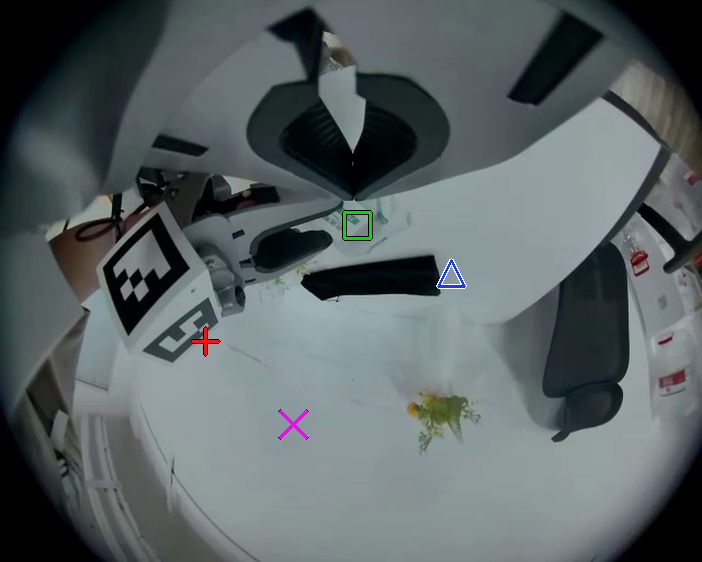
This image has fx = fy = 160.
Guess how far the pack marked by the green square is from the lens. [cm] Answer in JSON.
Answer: {"value_cm": 19.7}
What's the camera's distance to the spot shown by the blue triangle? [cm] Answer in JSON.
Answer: {"value_cm": 30.2}
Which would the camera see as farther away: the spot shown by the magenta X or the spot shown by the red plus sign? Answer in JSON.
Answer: {"value": "spot shown by the red plus sign"}
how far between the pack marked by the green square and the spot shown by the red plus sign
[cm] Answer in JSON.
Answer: {"value_cm": 110.3}
